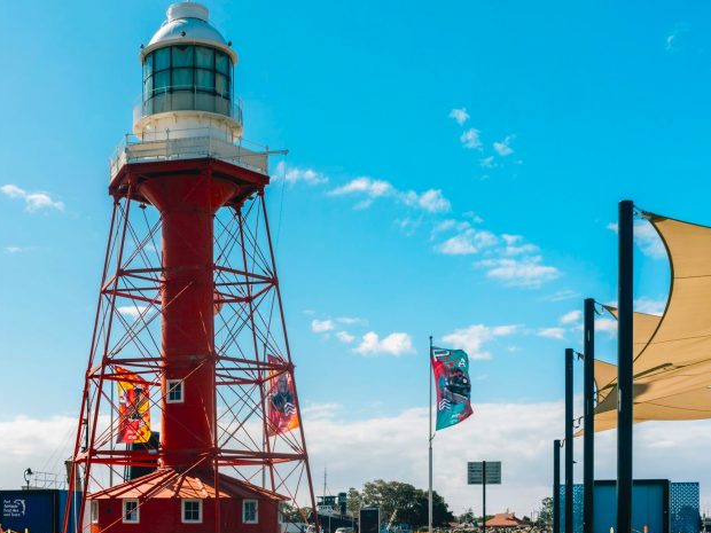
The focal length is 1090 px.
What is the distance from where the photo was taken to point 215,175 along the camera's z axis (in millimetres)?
33421

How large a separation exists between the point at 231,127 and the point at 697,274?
65.8ft

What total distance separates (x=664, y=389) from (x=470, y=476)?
12.9 meters

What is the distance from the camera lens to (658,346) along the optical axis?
71.6ft

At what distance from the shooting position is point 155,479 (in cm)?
3154

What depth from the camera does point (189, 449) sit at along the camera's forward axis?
31761 millimetres

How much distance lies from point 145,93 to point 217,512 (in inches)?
536

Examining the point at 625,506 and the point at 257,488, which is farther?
the point at 257,488

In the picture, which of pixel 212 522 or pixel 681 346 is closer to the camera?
pixel 681 346

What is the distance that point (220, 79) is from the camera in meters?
34.7

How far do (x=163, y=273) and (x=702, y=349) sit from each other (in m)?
16.7

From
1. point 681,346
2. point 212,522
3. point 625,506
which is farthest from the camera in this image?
point 212,522

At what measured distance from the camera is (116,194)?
34.5 meters

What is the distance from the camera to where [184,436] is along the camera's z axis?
105 ft

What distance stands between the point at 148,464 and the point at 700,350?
54.9 ft

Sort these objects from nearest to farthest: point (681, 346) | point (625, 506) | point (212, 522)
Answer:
point (625, 506) < point (681, 346) < point (212, 522)

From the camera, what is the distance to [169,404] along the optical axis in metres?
32.2

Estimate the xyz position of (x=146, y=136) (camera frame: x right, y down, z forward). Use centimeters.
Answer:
(-657, -407, 3403)

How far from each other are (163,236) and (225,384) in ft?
16.1

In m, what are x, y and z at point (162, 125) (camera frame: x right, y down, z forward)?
(-6.05, -4.42, 33.94)

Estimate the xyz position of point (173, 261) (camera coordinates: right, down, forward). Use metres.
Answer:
(-5.52, -0.14, 32.97)

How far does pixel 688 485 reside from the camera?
36.0 m

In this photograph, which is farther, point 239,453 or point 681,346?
point 239,453
